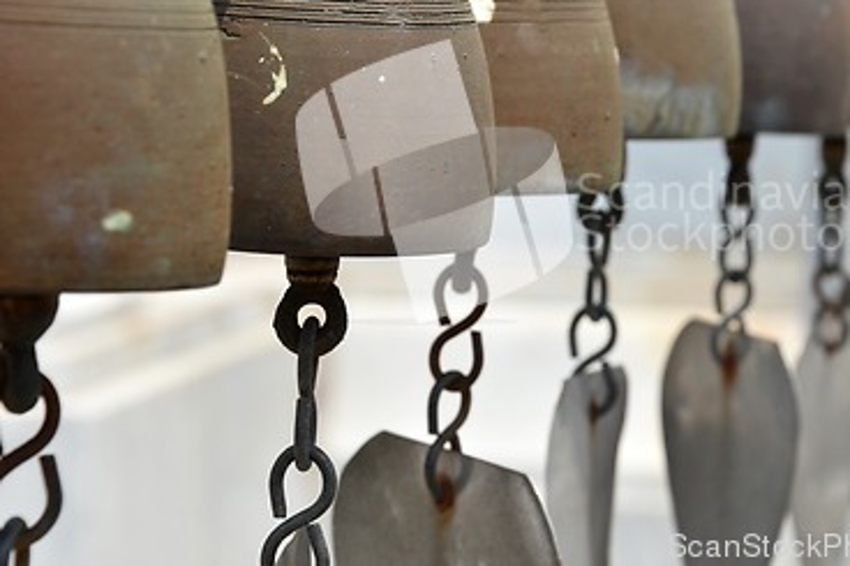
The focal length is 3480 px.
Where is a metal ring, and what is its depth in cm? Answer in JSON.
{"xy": [312, 299], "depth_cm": 141.8}
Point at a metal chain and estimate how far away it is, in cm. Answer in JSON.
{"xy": [453, 377], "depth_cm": 160.0}
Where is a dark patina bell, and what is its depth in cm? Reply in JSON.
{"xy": [530, 15], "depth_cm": 153.9}
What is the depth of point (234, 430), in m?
2.547
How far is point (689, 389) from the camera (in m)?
1.920
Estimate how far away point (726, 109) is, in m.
1.698
